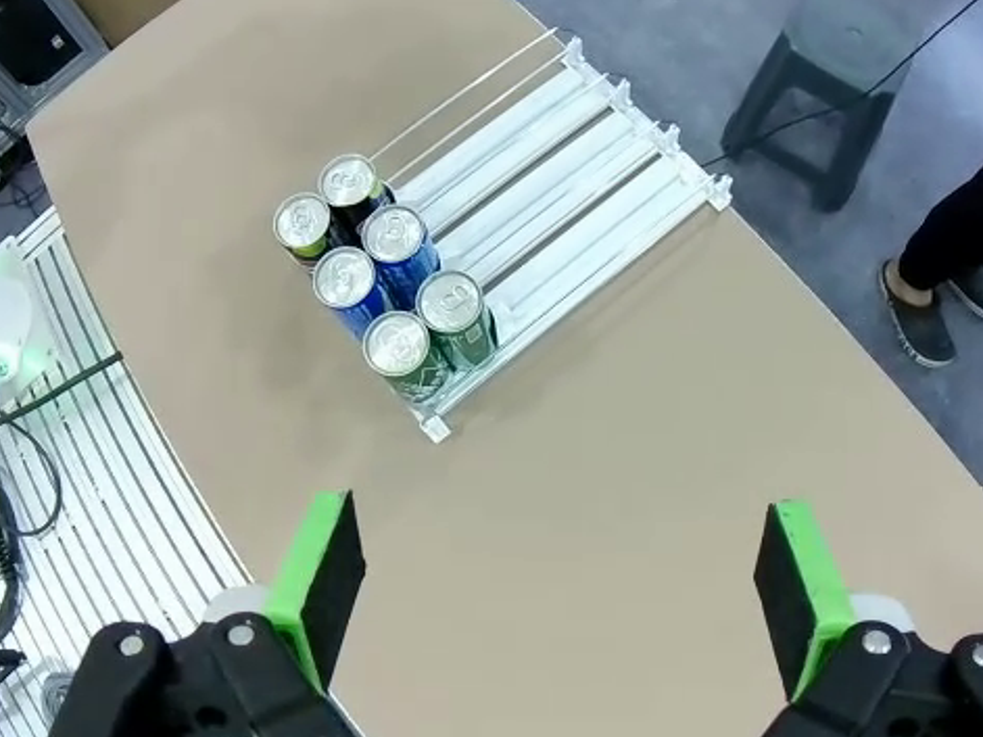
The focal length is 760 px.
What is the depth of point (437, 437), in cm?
67.1
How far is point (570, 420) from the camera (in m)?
0.69
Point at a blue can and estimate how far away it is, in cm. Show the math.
Location: (397, 243)
Opposite edges: (378, 269), (431, 240)
Size in pixels = √((431 - 378)² + (269 - 240)²) = 60 px
True size ≈ 4.8 cm
Distance from the camera = focal length · true size / size in pixels = 760 · 4.8 / 60 = 60.8 cm
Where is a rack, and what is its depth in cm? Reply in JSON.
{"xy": [570, 182], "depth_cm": 76.1}
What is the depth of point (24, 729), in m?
0.71
